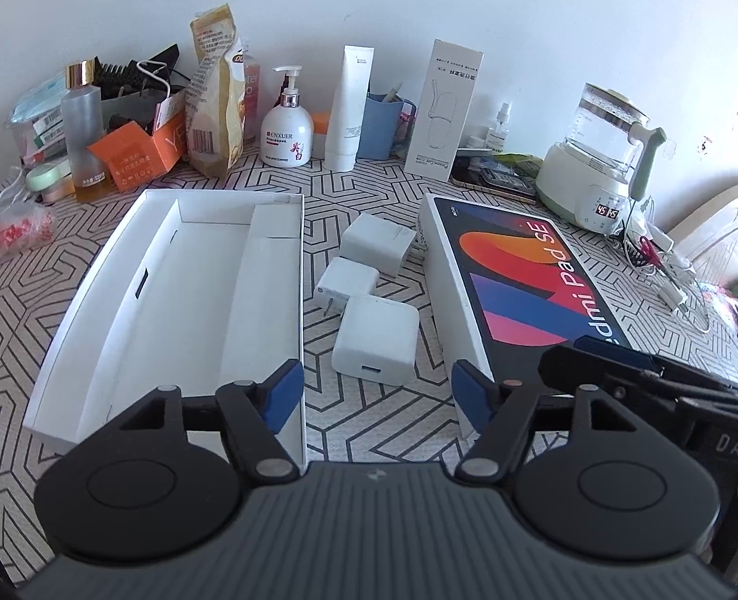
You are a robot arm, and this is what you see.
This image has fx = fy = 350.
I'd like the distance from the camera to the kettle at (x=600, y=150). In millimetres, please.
Somewhere near 426 mm.
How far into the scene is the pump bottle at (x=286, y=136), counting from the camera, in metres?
Somewhere near 0.428 m.
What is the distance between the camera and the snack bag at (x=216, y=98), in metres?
Maybe 0.324 m.
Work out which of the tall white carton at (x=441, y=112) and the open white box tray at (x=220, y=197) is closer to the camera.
That would be the open white box tray.
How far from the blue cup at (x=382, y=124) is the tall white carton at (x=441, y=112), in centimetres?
Best guess: 9.5 cm.
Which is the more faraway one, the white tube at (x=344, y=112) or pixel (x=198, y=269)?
That's the white tube at (x=344, y=112).
